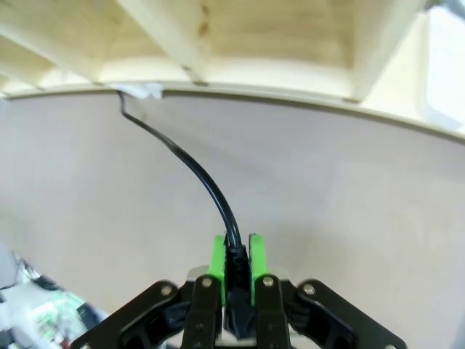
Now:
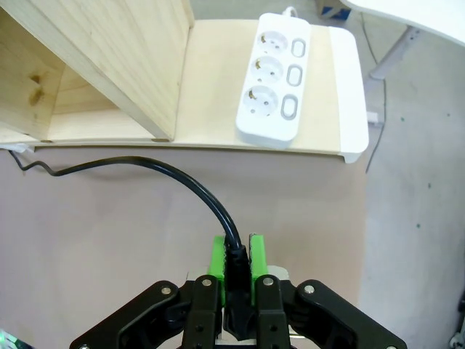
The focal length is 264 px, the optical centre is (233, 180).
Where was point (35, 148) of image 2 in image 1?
[164, 93]
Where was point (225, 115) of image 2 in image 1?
[406, 90]
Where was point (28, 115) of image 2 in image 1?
[195, 46]
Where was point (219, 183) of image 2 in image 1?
[385, 155]
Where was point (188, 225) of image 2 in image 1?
[353, 194]
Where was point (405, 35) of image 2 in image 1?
out of view
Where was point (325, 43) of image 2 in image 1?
out of view
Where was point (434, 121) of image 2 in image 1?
out of view
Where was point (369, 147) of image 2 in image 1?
hidden
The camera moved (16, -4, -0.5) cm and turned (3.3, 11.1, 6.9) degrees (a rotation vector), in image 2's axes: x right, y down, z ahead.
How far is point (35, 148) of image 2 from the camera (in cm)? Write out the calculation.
In image 1: (164, 93)
Lens distortion: too large to triangulate
Depth ~ 38.9 cm
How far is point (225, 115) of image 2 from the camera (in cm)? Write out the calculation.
In image 1: (406, 90)
Lens distortion: too large to triangulate
Depth ~ 32.2 cm
